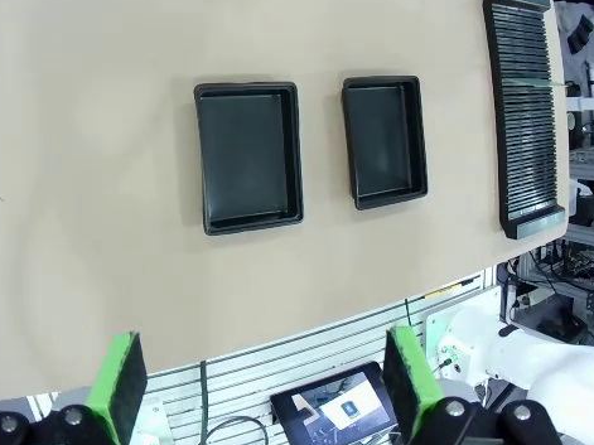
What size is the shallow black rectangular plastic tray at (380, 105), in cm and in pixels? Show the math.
True size ~ 18.7 cm
Edges: (379, 77), (390, 202)
Apparent size = sqrt((390 - 379)**2 + (202 - 77)**2) = 125 px
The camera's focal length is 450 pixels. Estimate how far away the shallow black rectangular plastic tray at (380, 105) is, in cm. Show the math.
Depth = focal length * true size / apparent size = 450 * 18.7 / 125 = 67.3 cm
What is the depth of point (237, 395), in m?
0.806
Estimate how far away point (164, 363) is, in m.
0.603
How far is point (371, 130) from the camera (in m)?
0.670
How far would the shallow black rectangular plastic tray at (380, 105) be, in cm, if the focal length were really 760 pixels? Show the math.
Depth = focal length * true size / apparent size = 760 * 18.7 / 125 = 113.7 cm
